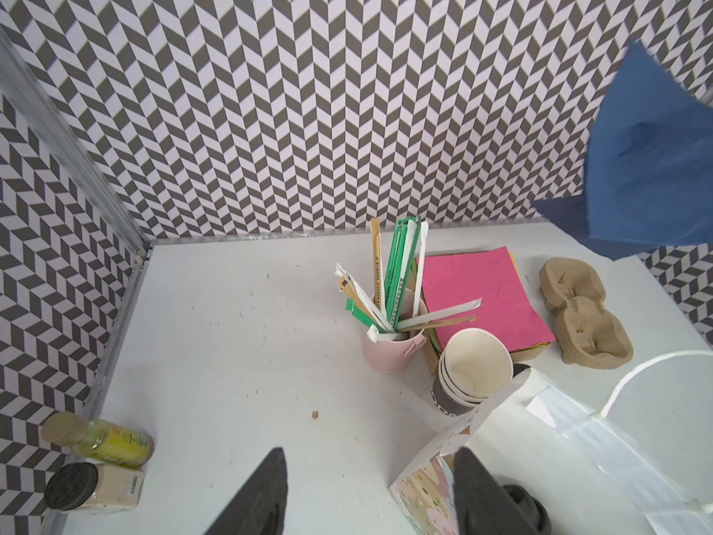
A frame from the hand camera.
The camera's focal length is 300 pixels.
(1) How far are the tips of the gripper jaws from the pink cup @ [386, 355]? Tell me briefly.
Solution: roughly 38.3 cm
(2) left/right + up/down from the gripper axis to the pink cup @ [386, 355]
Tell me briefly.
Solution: Go 4.9 cm to the right and 21.5 cm down.
